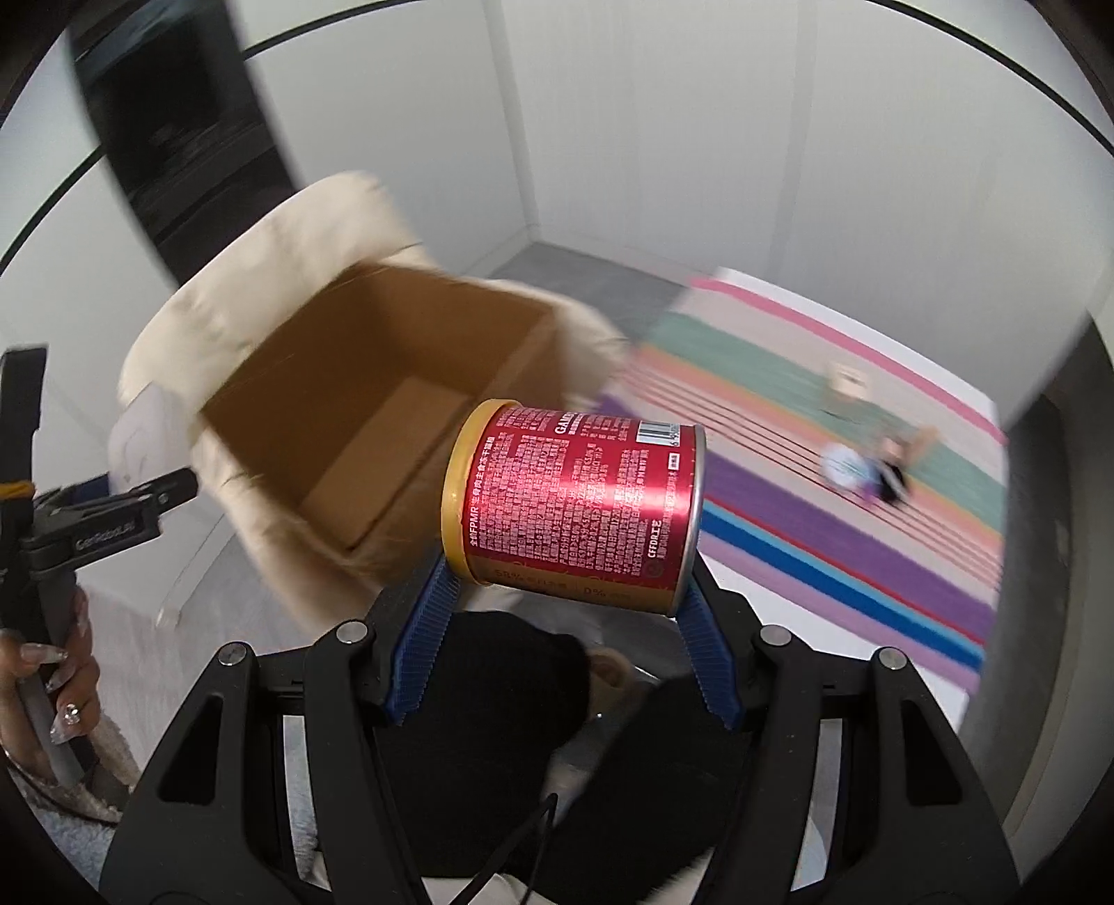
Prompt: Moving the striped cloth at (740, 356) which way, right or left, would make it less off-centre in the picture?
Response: left

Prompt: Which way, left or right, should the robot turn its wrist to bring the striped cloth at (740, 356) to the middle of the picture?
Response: right

